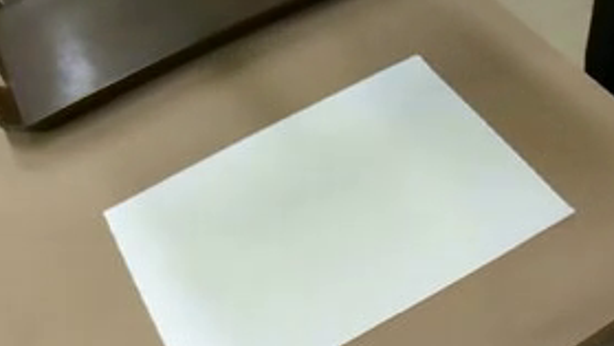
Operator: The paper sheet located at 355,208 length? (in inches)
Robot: 11.5in
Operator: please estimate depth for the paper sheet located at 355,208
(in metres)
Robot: 0.579m
